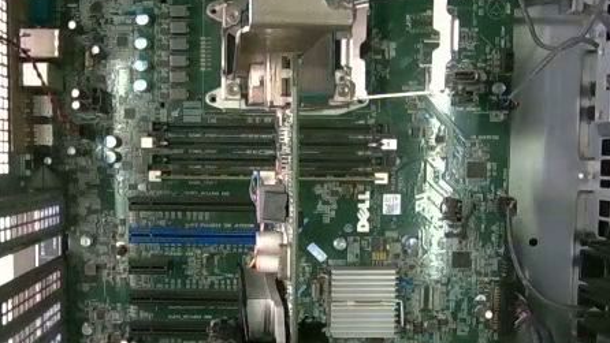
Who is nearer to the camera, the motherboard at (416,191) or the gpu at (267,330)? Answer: The closer one is the gpu.
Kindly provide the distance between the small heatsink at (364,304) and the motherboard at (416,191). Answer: I get 7.9 centimeters.
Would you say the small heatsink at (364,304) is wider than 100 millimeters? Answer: No.
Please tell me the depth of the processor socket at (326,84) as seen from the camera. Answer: Around 34.0 centimeters.
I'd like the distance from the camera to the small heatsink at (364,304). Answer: It's roughly 34.5 centimeters from the lens.
